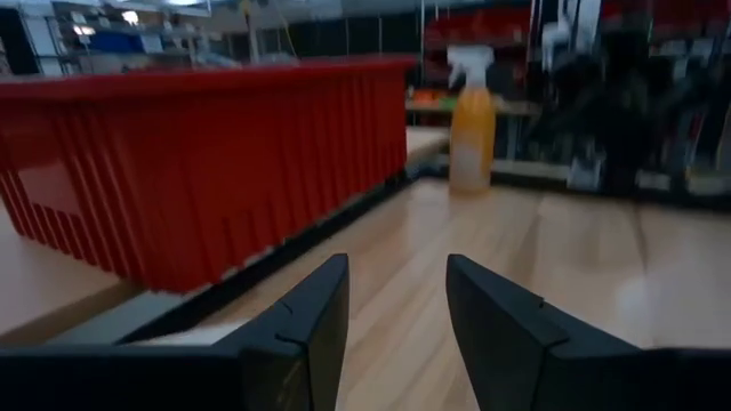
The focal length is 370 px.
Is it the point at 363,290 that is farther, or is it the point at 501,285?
the point at 363,290

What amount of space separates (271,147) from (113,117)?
155mm

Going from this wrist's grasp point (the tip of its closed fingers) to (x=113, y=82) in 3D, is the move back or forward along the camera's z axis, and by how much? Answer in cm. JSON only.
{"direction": "forward", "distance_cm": 14.6}

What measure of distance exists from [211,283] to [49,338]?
149 millimetres

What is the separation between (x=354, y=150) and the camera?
0.56 meters

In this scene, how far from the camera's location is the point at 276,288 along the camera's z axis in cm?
43.0

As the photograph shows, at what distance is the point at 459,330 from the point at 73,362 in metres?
0.08

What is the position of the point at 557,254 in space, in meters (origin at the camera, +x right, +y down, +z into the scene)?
(0.244, 0.058, 0.475)

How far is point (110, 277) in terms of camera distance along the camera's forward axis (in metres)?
0.38

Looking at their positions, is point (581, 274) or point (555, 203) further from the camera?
point (555, 203)

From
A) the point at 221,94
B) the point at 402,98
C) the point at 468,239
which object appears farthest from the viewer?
the point at 402,98

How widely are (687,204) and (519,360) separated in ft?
2.35

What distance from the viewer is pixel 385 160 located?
65.9 centimetres

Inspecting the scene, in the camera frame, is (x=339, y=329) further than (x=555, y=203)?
No

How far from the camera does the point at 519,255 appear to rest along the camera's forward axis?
47.6 centimetres

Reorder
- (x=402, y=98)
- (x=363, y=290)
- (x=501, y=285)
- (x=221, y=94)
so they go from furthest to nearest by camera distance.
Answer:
(x=402, y=98) → (x=363, y=290) → (x=221, y=94) → (x=501, y=285)

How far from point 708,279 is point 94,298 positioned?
2.145 ft

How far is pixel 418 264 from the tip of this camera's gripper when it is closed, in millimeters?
366

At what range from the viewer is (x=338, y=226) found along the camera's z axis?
57.6 centimetres

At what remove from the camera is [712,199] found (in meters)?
0.57

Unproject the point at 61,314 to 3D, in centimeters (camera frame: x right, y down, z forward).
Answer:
(-28.9, 10.0, 34.4)

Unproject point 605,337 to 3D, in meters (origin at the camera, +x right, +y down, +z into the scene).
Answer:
(0.039, 0.021, 0.061)

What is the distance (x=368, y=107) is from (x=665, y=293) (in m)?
0.44

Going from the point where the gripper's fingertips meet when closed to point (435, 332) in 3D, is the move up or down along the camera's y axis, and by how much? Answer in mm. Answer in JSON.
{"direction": "down", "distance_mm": 97}

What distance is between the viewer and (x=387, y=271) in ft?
1.50

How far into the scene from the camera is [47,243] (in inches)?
17.64

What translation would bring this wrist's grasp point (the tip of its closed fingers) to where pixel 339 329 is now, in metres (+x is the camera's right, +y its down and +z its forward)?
(-0.017, 0.009, -0.023)
